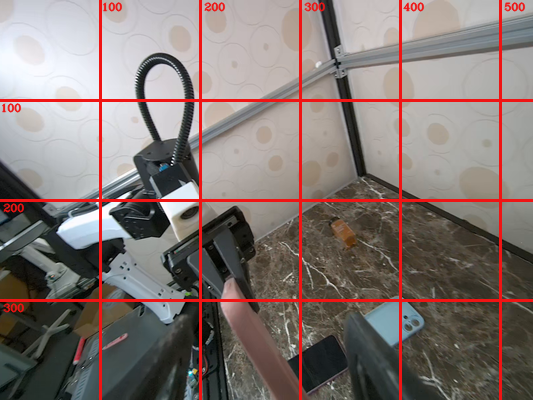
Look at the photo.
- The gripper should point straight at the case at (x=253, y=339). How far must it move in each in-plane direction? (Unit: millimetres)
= left: 6, down: 14
